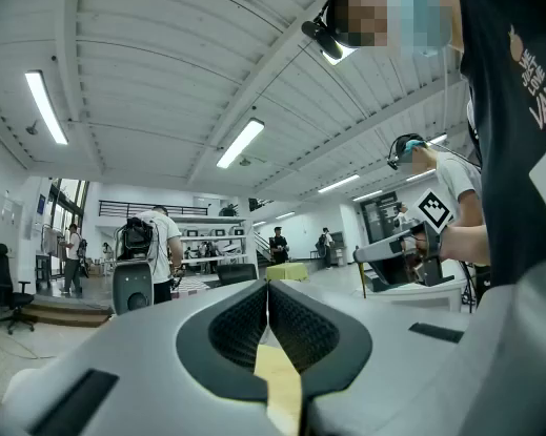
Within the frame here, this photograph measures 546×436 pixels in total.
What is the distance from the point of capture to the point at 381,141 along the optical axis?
10.136 ft

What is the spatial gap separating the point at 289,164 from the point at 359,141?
1.754 metres

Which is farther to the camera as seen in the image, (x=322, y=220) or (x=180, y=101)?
(x=322, y=220)

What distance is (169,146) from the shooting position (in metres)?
2.447

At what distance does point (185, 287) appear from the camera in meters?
1.587

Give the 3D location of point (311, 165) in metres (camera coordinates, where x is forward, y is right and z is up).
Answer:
(3.967, 1.028, 1.375)

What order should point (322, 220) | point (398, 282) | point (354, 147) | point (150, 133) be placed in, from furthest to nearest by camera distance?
point (322, 220)
point (354, 147)
point (150, 133)
point (398, 282)

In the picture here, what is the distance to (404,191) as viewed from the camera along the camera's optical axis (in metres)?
4.639

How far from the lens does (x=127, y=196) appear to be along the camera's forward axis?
6.327 m

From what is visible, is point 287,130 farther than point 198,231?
No

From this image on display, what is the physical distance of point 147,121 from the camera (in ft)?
5.742

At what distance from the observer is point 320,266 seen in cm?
532.9

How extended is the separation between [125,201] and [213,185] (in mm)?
6160

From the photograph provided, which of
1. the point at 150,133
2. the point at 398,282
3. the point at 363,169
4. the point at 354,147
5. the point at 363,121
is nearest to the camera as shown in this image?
the point at 398,282

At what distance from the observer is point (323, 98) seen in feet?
6.342

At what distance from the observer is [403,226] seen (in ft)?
0.850

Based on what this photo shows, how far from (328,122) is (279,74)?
1.354 meters

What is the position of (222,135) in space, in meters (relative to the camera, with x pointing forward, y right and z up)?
(2.242, -0.797, 1.308)

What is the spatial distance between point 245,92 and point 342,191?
464.7 cm

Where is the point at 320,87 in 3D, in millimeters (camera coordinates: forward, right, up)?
(1743, 666, 1789)

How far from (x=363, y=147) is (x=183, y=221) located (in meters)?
4.522

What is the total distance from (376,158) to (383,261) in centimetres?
490.2
